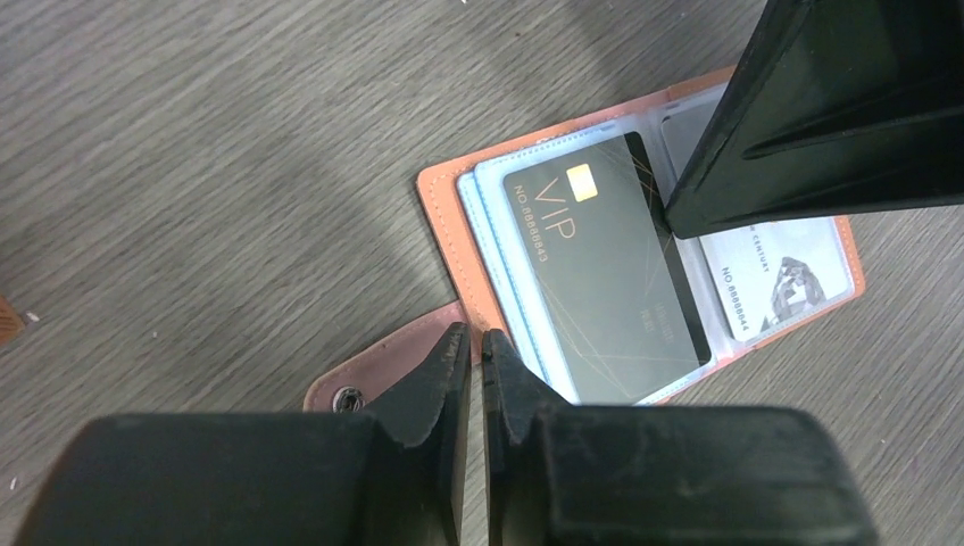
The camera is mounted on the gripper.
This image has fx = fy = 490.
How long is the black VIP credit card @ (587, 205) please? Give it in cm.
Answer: About 8.5 cm.
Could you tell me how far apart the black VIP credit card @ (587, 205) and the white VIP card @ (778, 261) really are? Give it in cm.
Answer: I get 8.0 cm.
